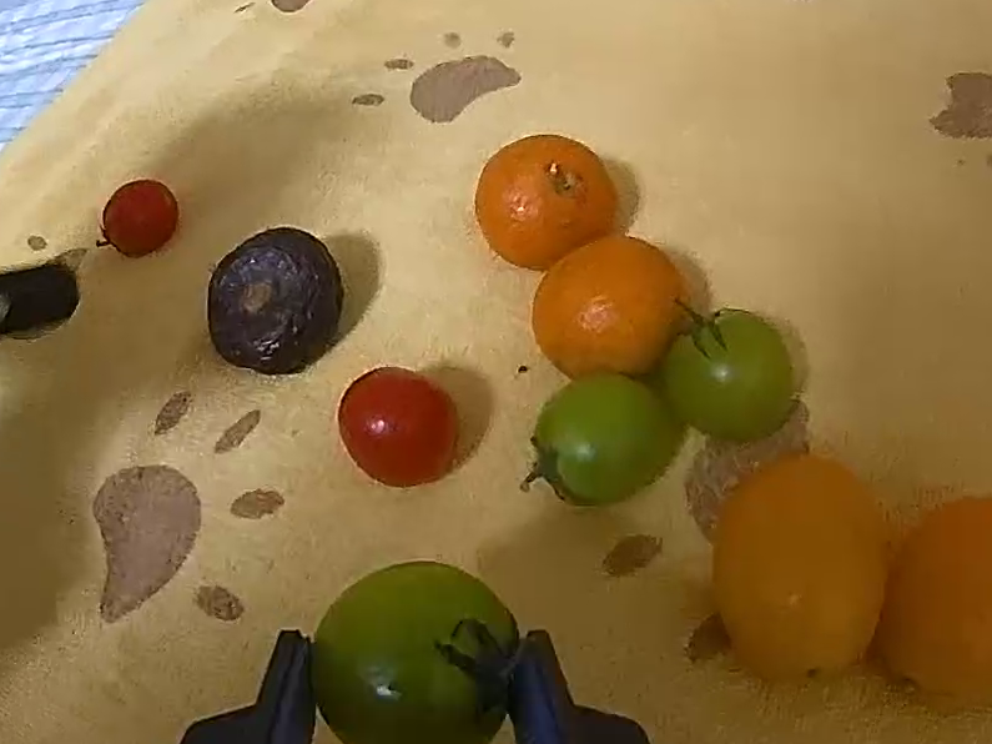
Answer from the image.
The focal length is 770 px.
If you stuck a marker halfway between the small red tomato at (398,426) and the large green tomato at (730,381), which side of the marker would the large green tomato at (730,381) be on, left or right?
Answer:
right
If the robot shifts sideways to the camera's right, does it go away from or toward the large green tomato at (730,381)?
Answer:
toward
